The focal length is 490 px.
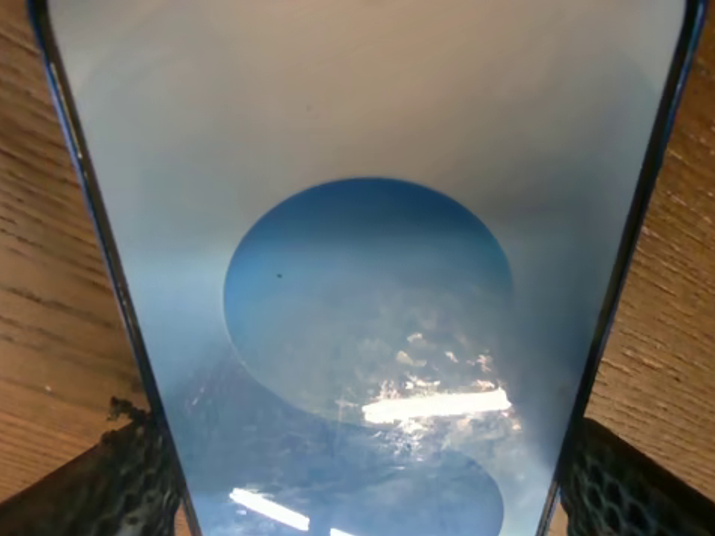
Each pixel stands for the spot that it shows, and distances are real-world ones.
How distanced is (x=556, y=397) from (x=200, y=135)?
0.068m

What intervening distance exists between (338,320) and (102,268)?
44 mm

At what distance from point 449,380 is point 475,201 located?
1.20 inches

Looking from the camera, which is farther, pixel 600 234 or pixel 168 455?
pixel 168 455

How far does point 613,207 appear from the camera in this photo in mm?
66

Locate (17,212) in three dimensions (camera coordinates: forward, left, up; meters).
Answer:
(0.082, 0.055, 0.009)

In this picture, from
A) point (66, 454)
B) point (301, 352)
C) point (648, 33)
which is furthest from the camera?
point (66, 454)

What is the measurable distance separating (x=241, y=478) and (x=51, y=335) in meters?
0.044

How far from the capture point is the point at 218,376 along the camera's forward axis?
0.079 meters

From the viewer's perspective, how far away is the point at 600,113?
0.060 metres

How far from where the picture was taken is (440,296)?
7.2 cm

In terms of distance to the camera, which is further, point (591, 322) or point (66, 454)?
point (66, 454)

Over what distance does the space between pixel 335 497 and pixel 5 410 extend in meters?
0.070

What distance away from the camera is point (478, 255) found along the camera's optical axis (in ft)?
0.226

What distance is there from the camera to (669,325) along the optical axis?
9.3 centimetres

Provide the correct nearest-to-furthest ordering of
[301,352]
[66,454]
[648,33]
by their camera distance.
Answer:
1. [648,33]
2. [301,352]
3. [66,454]

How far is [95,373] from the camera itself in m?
0.098

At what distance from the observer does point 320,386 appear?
3.14 inches

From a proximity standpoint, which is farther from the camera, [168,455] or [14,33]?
[168,455]

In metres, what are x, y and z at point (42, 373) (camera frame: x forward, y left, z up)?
(0.098, 0.062, -0.021)

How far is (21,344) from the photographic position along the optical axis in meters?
0.094

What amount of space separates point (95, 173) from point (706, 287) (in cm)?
10.4

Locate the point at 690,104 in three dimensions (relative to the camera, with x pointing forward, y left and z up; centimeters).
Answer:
(7.0, -5.0, 2.5)
